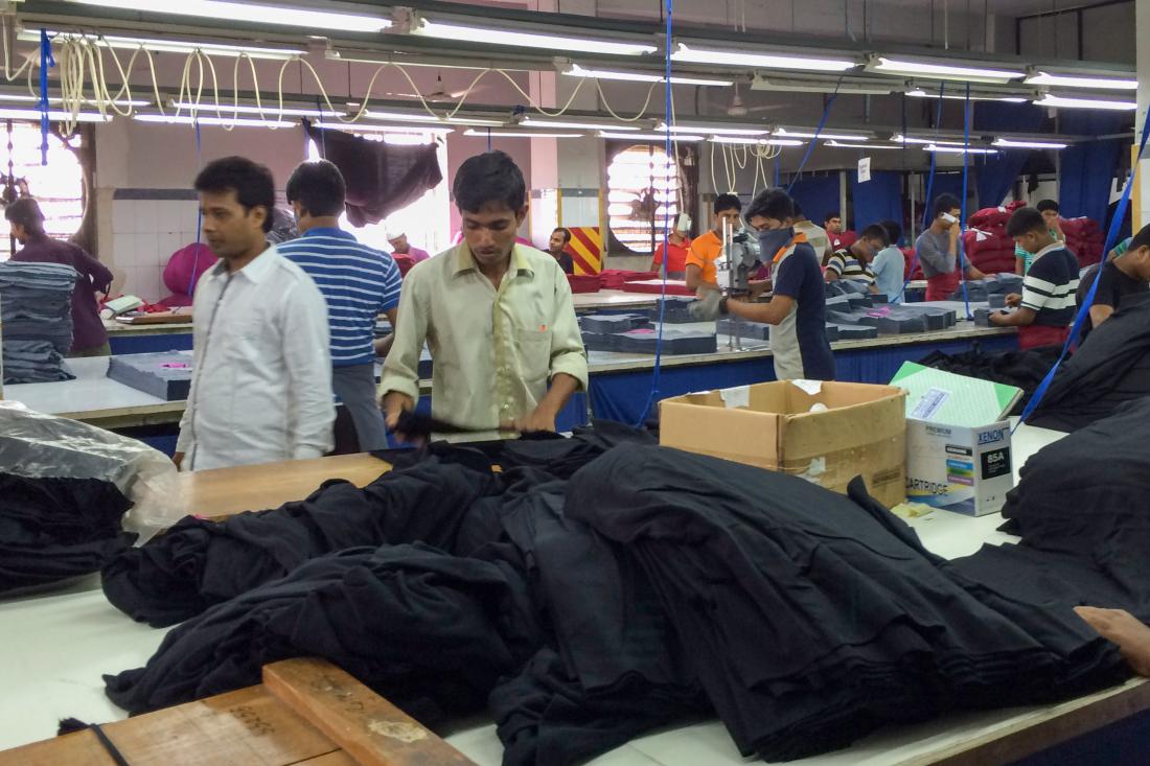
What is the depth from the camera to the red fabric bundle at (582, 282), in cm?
1089.8
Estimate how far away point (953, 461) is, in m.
2.334
